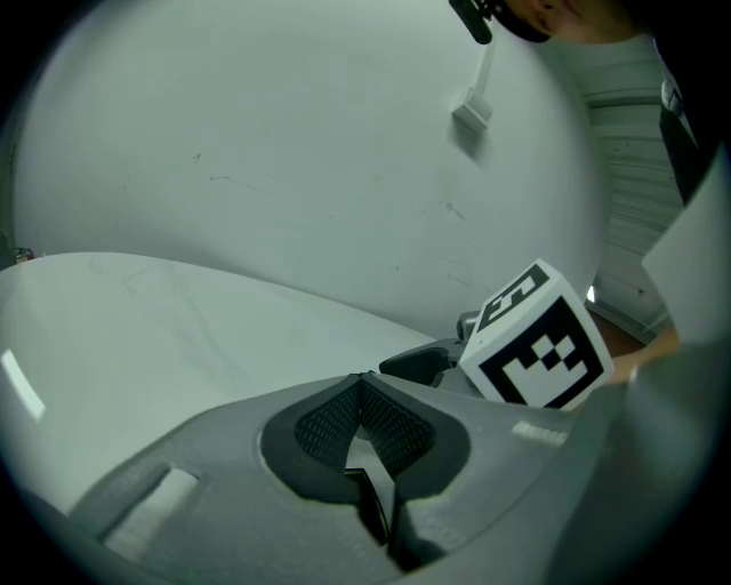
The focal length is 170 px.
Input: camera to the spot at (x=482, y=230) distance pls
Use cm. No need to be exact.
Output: About 42 cm.
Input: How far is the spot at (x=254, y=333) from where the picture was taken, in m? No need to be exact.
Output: About 0.21 m.
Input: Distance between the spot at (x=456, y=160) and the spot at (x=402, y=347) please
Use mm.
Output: About 462 mm.
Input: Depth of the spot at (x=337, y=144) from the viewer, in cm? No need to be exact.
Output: About 28 cm.
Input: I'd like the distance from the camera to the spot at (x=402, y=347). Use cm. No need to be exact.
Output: About 34 cm.
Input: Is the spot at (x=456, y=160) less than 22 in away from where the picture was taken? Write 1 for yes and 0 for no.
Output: 1
